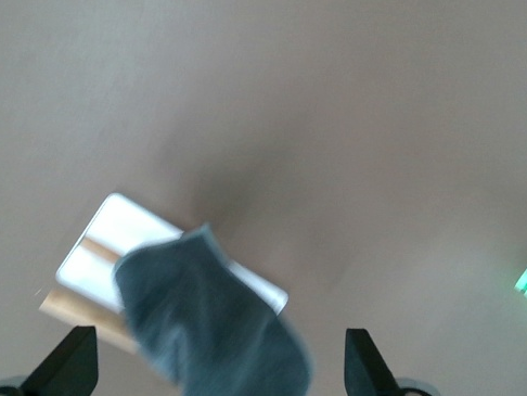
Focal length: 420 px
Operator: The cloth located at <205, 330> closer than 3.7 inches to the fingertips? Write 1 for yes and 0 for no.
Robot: 0
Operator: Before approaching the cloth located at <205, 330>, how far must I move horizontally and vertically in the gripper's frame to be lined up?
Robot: left by 1.0 inches, then down by 2.9 inches
